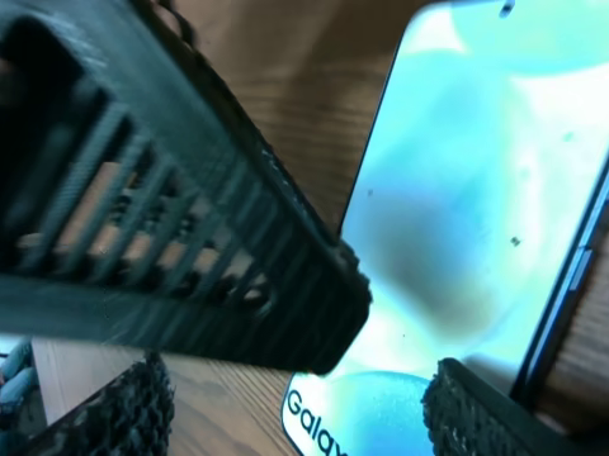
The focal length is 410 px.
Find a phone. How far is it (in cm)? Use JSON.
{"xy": [513, 118], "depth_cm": 10.4}
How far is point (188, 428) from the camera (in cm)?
22.8
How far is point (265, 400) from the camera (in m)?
0.178
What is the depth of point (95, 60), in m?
0.051
